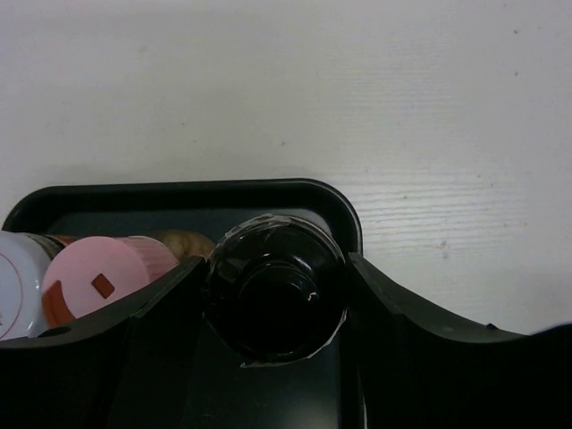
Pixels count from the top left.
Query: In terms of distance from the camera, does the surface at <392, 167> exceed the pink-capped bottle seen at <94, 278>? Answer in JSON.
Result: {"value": true}
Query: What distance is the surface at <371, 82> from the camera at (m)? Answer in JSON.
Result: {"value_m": 0.255}
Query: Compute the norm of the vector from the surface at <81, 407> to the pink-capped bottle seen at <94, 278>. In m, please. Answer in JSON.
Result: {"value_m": 0.088}
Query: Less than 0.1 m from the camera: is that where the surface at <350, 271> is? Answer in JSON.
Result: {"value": false}
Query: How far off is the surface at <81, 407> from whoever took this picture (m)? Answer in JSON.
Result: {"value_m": 0.063}
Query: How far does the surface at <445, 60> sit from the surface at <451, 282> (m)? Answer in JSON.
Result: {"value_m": 0.160}
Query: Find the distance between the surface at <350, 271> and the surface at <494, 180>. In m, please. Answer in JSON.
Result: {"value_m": 0.170}
